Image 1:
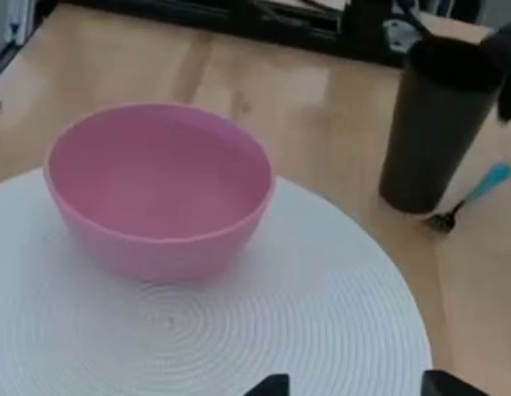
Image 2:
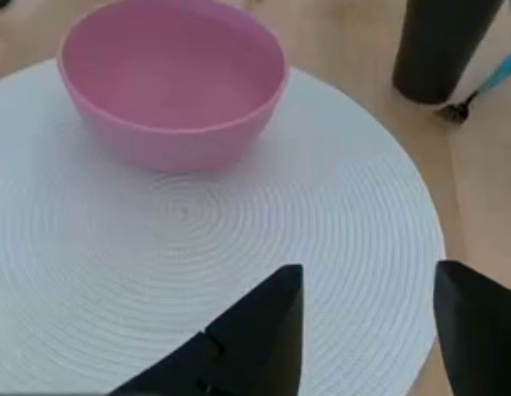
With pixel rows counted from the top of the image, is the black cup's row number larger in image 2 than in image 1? no
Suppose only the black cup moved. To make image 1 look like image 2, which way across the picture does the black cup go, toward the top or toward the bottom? toward the top
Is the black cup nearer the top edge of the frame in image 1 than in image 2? no
